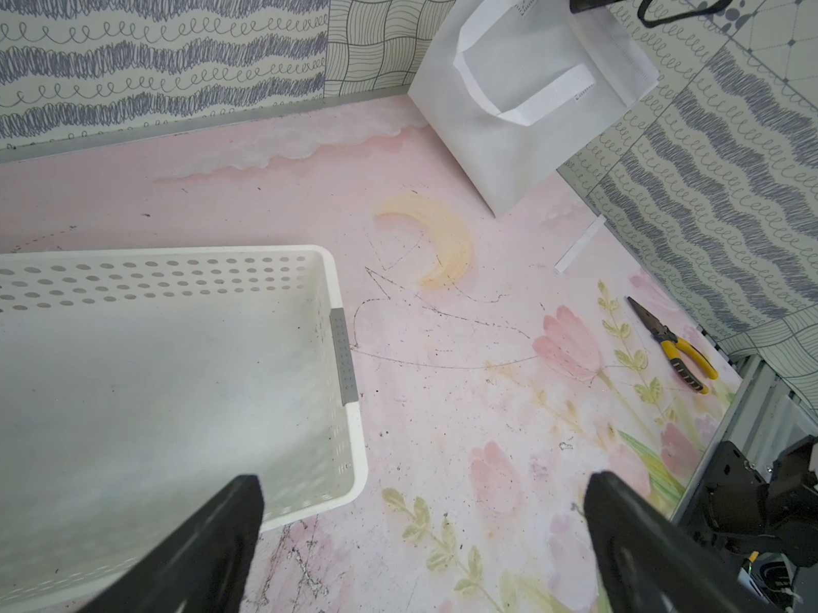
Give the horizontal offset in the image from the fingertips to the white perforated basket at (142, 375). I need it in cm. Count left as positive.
+25.4
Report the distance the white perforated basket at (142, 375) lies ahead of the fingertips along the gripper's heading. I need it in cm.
18.5
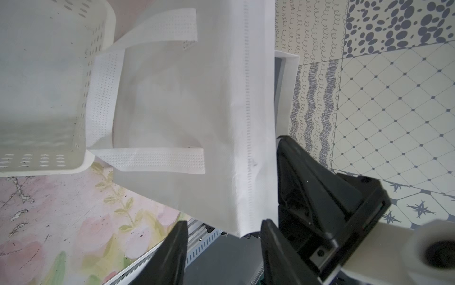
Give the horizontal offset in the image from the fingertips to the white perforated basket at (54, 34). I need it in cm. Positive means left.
+24.5
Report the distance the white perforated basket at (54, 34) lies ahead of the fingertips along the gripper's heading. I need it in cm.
20.6
